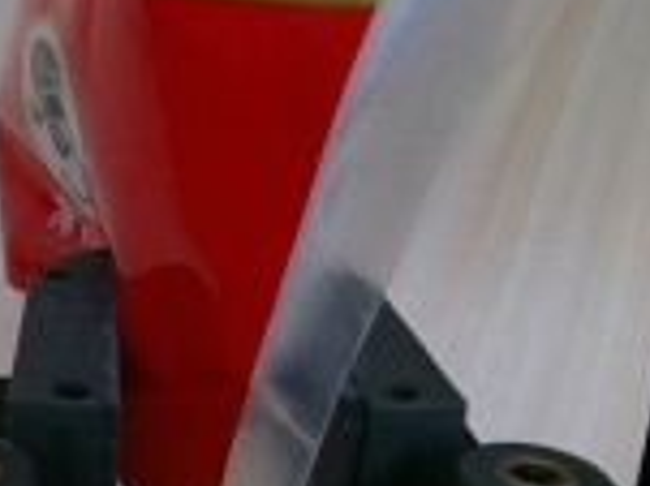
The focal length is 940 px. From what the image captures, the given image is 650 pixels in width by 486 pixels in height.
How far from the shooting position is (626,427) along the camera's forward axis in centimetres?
24.2

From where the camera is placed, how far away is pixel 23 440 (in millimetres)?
78

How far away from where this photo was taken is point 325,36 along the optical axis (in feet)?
0.248

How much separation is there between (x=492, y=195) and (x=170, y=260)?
187mm

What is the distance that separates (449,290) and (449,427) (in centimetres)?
15.8

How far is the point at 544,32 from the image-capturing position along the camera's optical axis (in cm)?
29.9

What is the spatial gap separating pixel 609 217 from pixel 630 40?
2.58 inches

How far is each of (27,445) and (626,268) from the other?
0.214 meters

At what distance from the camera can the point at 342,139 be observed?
0.258 ft

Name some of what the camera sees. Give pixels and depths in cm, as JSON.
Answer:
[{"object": "pouch", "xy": [191, 144], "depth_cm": 8.0}]

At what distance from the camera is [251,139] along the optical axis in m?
0.079

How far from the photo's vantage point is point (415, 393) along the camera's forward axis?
0.089m

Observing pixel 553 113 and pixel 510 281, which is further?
pixel 553 113

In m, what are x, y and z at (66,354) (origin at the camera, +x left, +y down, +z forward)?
(0.025, 0.011, 0.086)

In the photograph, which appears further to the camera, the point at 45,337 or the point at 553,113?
the point at 553,113

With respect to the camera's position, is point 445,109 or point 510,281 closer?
point 510,281

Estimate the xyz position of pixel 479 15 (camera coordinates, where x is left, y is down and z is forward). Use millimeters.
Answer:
(-43, -65, 294)

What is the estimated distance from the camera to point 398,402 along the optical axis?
0.087 metres
